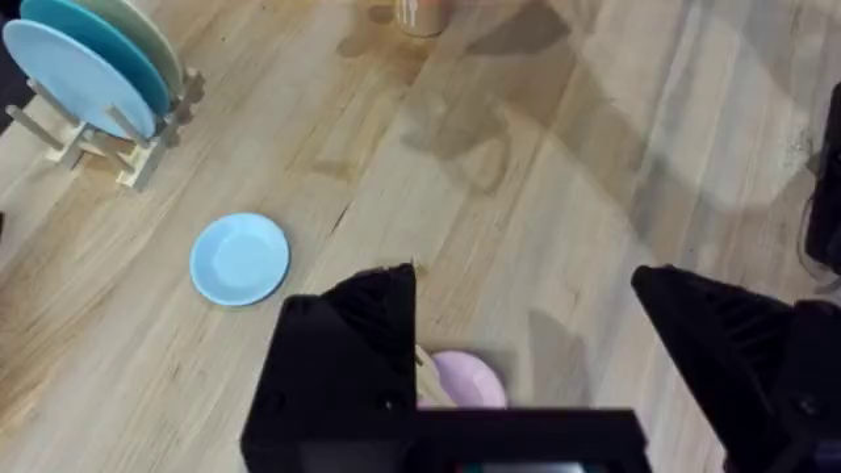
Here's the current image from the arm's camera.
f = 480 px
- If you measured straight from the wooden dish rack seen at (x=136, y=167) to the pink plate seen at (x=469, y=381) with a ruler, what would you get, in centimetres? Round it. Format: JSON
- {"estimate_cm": 33}
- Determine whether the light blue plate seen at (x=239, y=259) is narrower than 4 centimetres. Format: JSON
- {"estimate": false}
